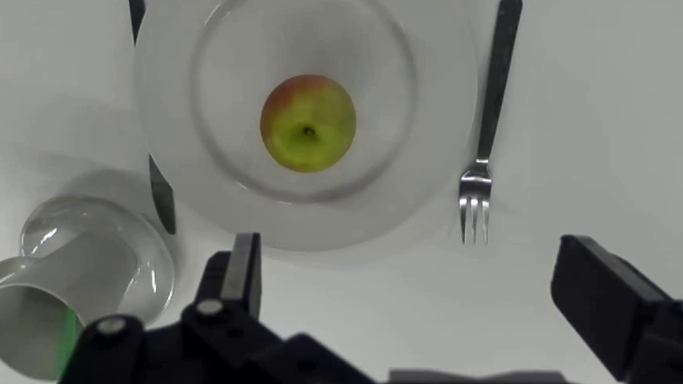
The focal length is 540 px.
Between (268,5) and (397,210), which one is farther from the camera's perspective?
(397,210)

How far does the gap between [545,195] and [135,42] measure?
1.144 ft

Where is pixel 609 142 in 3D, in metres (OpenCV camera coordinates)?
(0.203, -0.038, 0.429)

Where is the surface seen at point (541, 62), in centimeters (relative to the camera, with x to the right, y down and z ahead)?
(14.7, -9.6, 41.0)

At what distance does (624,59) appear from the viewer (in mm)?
407

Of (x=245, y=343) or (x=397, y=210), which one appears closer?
(x=245, y=343)

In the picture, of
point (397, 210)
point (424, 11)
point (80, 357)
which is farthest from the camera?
point (397, 210)

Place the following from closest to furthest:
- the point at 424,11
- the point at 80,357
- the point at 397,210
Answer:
the point at 80,357, the point at 424,11, the point at 397,210

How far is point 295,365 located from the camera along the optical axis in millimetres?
91

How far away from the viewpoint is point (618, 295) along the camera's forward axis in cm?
13.2

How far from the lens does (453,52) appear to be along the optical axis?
0.40m

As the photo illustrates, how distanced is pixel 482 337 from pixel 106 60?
1.312ft

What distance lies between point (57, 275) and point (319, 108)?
0.748 feet

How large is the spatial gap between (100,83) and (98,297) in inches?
6.80

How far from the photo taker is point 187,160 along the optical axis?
43.4cm

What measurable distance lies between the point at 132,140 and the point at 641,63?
398mm

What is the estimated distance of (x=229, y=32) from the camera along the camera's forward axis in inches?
15.91

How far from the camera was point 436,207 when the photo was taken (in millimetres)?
452

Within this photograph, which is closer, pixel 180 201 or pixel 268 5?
pixel 268 5

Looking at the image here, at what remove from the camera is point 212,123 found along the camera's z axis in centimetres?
43.1

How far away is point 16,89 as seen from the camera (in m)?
0.43

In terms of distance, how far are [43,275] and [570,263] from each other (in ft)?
1.19

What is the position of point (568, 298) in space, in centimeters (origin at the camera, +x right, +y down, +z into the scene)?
(6.3, 3.0, 15.7)
